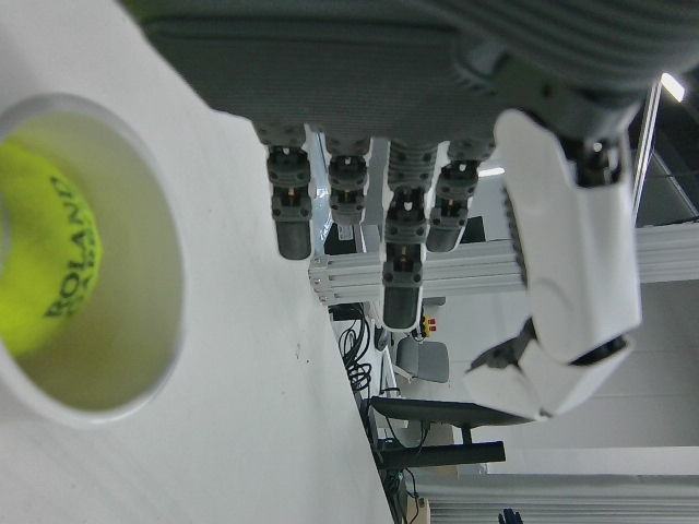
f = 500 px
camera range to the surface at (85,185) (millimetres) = 211
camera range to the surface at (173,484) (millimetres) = 341
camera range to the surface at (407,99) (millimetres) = 88
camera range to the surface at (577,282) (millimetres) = 85
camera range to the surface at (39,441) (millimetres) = 236
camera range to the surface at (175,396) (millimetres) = 350
